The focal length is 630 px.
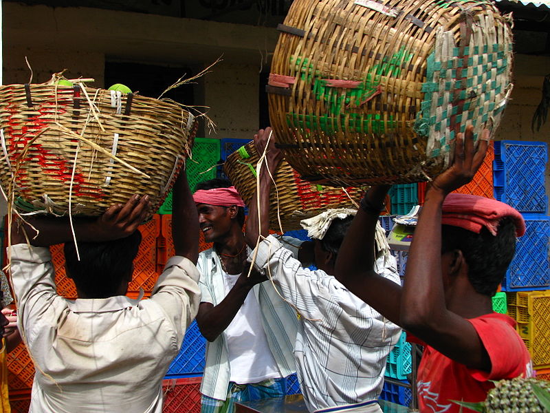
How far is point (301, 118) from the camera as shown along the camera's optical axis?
1.61 m

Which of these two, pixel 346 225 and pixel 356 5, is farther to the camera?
pixel 346 225

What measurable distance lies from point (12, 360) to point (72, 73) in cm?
232

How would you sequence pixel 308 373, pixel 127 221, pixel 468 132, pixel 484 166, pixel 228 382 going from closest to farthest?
pixel 468 132
pixel 127 221
pixel 308 373
pixel 228 382
pixel 484 166

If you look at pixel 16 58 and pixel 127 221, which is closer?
pixel 127 221

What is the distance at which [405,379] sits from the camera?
4758 millimetres

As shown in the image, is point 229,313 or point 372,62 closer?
point 372,62

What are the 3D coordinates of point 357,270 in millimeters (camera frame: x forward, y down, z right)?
(2086, 212, 273)

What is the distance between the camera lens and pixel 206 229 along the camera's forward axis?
12.4 feet

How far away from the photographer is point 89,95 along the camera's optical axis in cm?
187

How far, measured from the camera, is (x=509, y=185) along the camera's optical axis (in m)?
5.07

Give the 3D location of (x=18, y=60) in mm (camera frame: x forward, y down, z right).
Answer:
(4973, -1150, -2015)

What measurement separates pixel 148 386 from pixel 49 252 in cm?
57

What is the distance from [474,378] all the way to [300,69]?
0.92 metres

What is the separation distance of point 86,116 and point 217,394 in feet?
6.44

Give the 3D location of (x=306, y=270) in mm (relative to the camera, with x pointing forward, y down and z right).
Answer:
(2771, 279, 137)

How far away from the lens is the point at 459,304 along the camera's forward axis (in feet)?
5.75

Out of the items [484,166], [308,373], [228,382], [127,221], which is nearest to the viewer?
[127,221]

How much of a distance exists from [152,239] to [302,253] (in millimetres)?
1367

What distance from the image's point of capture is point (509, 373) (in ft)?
5.22

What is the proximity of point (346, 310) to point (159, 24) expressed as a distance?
3.11m

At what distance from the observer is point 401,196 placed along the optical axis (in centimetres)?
498

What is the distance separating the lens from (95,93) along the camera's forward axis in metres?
1.87
